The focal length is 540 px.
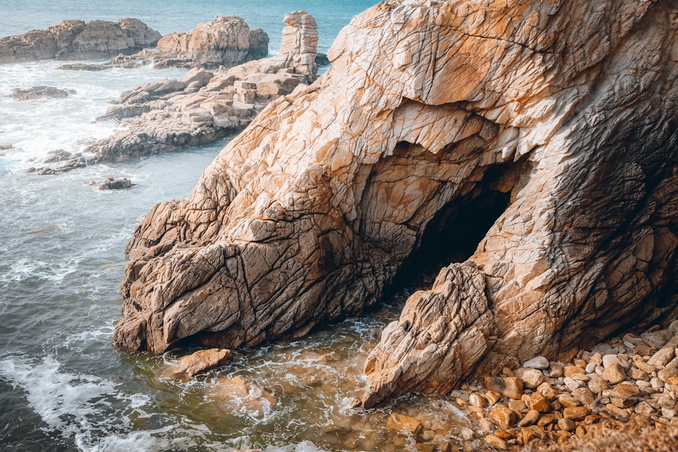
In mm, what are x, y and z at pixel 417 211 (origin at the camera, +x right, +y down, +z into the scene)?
(3185, -579, 22125)

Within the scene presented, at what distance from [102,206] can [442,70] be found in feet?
79.9

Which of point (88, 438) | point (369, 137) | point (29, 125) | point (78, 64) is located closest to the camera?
point (88, 438)

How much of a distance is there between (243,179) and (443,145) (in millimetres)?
9238

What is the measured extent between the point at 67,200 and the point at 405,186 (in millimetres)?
23689

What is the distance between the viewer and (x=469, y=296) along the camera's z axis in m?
18.2

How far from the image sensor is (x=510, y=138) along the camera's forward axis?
63.9ft

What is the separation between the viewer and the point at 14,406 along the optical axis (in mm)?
18000

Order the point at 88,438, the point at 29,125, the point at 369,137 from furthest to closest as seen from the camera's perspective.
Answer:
the point at 29,125 > the point at 369,137 > the point at 88,438

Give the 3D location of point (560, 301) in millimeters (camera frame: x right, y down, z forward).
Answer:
(7249, 2487, 17812)

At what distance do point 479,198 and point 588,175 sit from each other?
606 cm

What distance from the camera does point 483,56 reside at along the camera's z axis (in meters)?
18.7

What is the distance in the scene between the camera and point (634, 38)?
707 inches

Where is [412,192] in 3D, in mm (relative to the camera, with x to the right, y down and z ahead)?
(2948, -1331, 21797)

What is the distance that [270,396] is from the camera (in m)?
18.0

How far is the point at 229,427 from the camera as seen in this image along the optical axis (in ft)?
55.3

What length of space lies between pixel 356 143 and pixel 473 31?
5664 millimetres

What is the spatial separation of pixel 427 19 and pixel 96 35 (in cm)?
7279

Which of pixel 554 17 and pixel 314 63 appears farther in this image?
pixel 314 63

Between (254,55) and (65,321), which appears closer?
(65,321)

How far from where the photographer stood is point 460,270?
18.9 meters

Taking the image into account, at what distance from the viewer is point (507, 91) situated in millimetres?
18719

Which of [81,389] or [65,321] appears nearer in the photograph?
[81,389]
